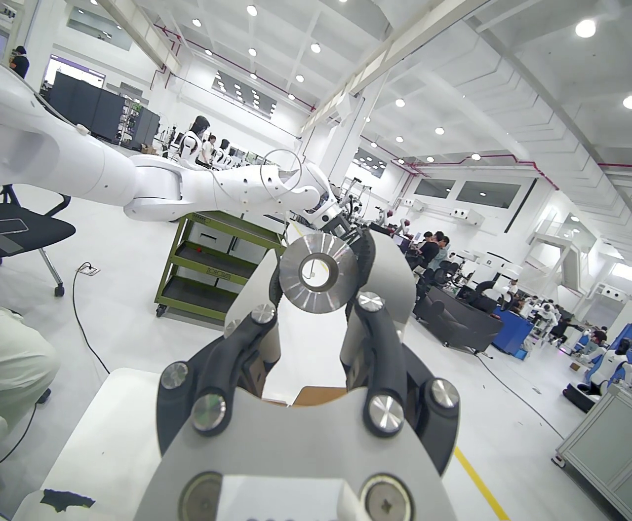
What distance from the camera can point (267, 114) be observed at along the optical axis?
744.5 centimetres

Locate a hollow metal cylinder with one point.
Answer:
(296, 287)

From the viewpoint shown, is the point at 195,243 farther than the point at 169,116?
No

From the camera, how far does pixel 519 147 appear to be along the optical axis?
4206 millimetres

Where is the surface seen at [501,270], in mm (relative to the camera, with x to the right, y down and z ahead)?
(2841, 246, 3289)

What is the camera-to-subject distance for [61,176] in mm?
284

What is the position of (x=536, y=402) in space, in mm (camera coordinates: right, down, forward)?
(2846, 1840, 2635)

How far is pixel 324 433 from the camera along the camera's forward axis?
56 mm

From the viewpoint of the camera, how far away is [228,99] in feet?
23.635

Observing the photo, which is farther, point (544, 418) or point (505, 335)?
point (505, 335)

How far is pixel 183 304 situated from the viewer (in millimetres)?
1567

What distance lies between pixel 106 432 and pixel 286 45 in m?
7.061

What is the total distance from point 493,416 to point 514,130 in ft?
14.907

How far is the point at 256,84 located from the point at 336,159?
426.9 cm

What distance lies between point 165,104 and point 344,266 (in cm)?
927.3

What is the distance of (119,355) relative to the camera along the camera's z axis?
46.71 inches

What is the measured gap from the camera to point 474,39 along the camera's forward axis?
2.760m

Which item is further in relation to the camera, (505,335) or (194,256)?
(505,335)
